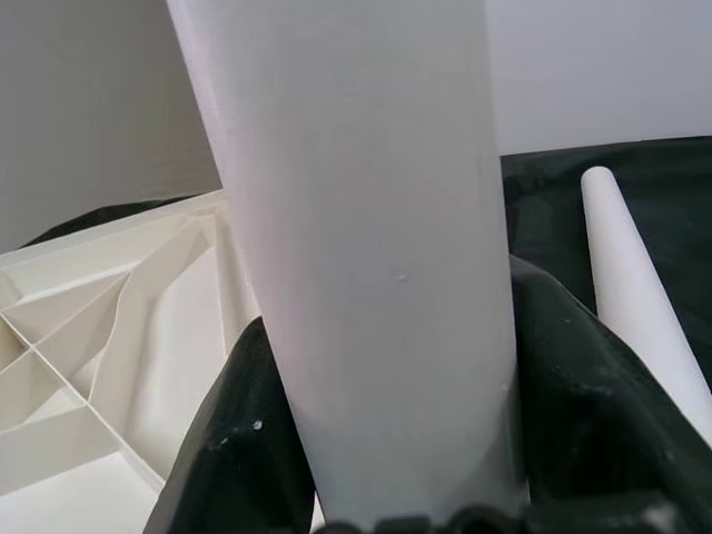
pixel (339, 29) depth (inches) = 2.1
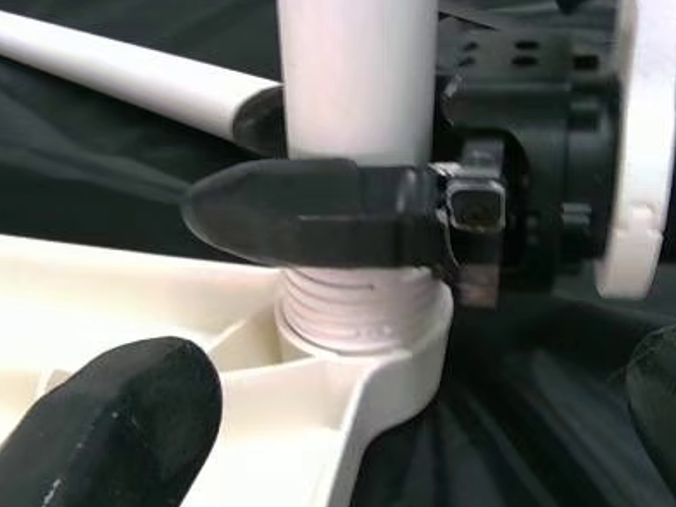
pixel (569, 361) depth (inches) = 7.3
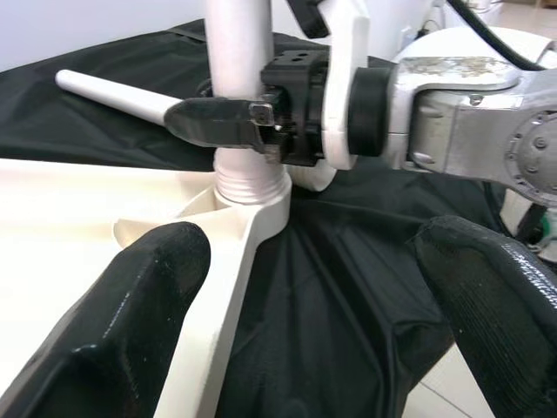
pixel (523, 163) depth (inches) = 6.0
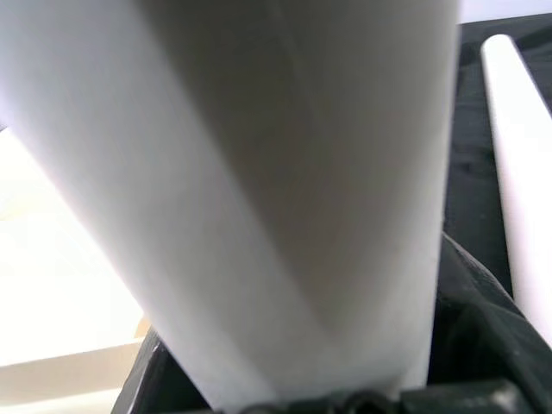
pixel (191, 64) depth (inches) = 1.5
